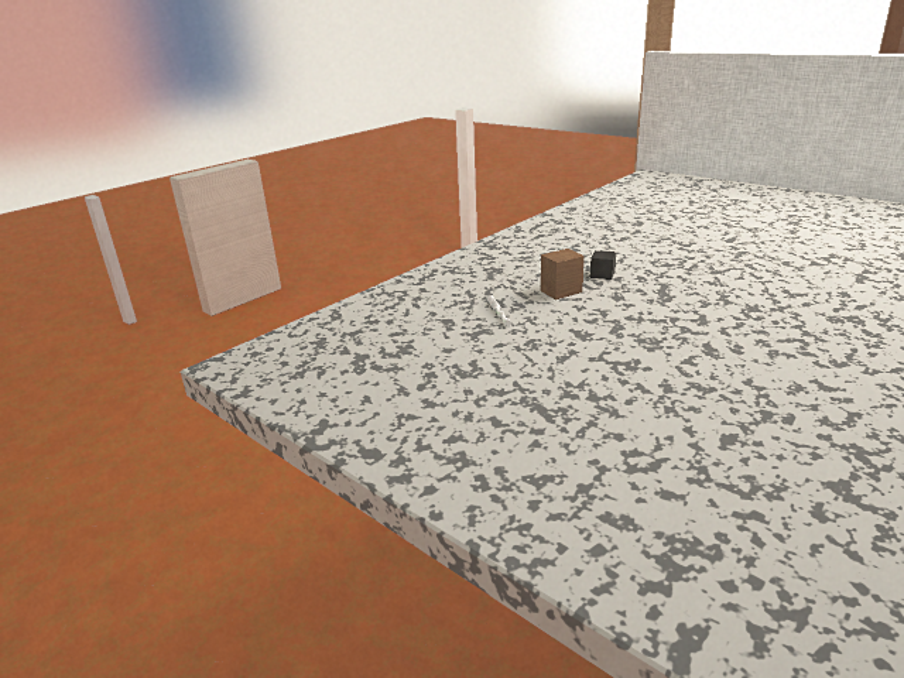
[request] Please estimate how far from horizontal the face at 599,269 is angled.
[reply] About 90 degrees
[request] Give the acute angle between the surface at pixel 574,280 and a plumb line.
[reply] About 0 degrees
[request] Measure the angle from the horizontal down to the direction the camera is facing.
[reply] About 28 degrees
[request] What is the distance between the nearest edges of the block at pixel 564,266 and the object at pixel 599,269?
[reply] About 3 centimetres
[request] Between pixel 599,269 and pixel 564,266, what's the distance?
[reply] About 7 centimetres
